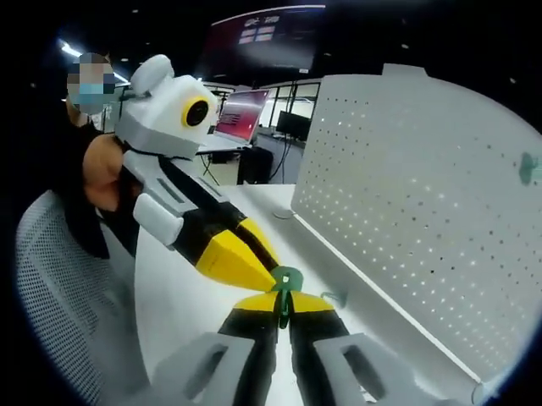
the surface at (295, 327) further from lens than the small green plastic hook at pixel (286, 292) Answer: no
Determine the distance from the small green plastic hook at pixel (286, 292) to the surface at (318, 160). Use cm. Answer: 32.7 cm
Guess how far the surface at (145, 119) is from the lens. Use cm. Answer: 8.0 cm
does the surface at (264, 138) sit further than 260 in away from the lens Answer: no
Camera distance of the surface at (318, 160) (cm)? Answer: 38.6 cm
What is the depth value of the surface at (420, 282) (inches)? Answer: 8.1 in
